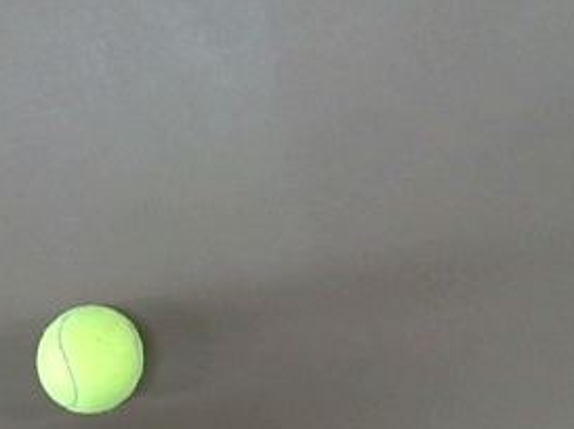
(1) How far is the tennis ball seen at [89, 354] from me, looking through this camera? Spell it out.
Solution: Nineteen inches
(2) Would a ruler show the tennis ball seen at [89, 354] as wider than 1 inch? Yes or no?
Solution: Yes
